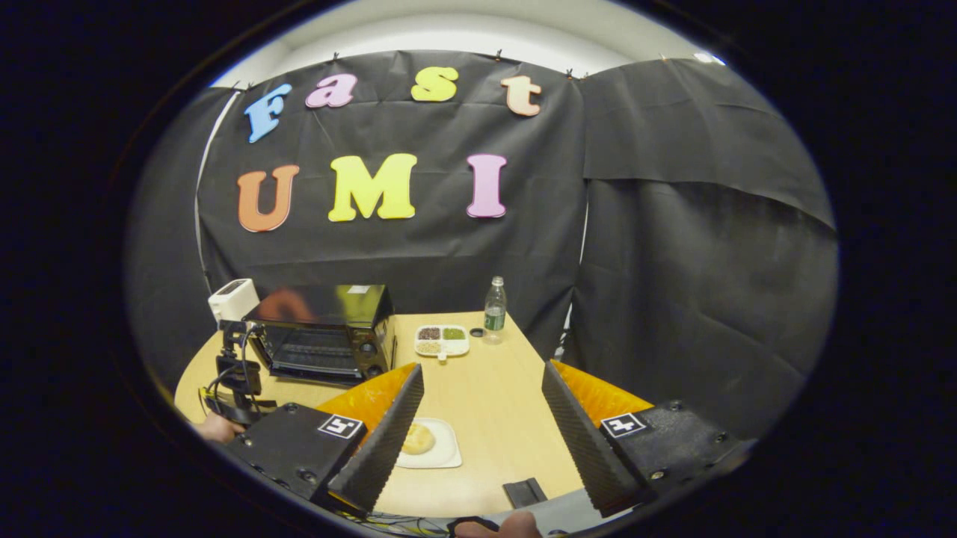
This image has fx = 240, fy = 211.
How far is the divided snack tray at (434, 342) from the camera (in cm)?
68.9
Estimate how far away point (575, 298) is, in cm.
106.0
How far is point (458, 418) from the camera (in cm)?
40.1
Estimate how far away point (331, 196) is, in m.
0.766
